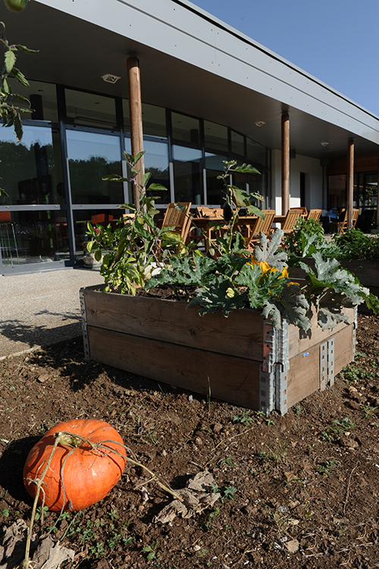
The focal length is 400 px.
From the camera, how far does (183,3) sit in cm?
602

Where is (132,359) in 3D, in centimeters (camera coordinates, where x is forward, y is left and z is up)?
(237, 34, -44)

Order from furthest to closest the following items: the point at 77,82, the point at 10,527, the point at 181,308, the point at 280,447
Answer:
the point at 77,82 > the point at 181,308 > the point at 280,447 > the point at 10,527

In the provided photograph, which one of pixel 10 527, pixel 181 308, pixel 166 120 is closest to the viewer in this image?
pixel 10 527

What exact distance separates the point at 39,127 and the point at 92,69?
53.7 inches

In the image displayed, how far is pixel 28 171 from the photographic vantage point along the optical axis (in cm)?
694

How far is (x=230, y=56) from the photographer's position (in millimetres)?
7113

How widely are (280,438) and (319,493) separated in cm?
34

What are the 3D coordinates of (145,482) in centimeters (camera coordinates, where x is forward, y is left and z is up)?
(152, 17, -75)

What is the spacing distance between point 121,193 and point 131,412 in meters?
6.74

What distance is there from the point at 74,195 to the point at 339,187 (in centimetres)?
1480

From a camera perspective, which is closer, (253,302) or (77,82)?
(253,302)

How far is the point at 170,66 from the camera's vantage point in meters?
6.58

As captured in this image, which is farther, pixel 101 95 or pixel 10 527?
pixel 101 95

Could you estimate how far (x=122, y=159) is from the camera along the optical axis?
8109 millimetres

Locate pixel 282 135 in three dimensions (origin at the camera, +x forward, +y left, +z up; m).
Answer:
(9.51, -2.20, 3.51)

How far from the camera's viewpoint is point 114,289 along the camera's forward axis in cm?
288

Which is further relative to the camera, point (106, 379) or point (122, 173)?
point (122, 173)

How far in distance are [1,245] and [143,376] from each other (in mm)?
5312

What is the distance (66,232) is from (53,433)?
6255 mm

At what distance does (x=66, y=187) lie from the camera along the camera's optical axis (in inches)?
286

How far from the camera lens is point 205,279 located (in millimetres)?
2062

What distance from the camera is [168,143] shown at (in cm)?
909
